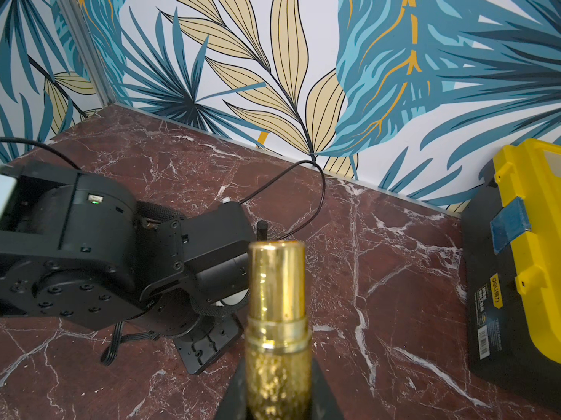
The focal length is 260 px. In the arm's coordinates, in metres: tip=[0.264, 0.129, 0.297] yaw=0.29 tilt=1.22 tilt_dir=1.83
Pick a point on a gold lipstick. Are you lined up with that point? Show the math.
Gold lipstick: at (277, 284)
Going straight down, the gripper lands at: (277, 371)
Offset right in the picture: about -0.003 m
Offset up in the picture: about 0.008 m
Picture right, in the arm's axes = (cos(yaw), sin(yaw)) = (cos(0.29), sin(0.29)) = (0.958, 0.286)
Picture up, in the arm's axes = (-sin(yaw), cos(yaw)) = (-0.286, 0.958)
Move = offset right * picture right + offset up * picture up = -0.003 * (0.958, 0.286) + 0.008 * (-0.286, 0.958) = (-0.005, 0.007) m
New position = tip + move = (0.264, 0.129) + (-0.005, 0.007) = (0.259, 0.136) m
Length of the move = sqrt((-0.005)^2 + 0.007^2) = 0.009 m
Lined up (within 0.02 m)? 0.009 < 0.02, so yes
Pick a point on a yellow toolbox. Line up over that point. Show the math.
Yellow toolbox: at (557, 253)
Going straight down, the gripper lands at: (277, 371)
Offset right in the picture: about 0.326 m
Offset up in the picture: about 0.150 m
Picture right, in the arm's axes = (cos(yaw), sin(yaw)) = (cos(0.29), sin(0.29)) = (0.958, 0.286)
Picture up, in the arm's axes = (-sin(yaw), cos(yaw)) = (-0.286, 0.958)
Move = offset right * picture right + offset up * picture up = 0.326 * (0.958, 0.286) + 0.150 * (-0.286, 0.958) = (0.269, 0.237) m
New position = tip + move = (0.264, 0.129) + (0.269, 0.237) = (0.533, 0.366) m
Length of the move = sqrt(0.269^2 + 0.237^2) = 0.359 m
Lined up before the move (within 0.02 m)? 0.359 >= 0.02, so no
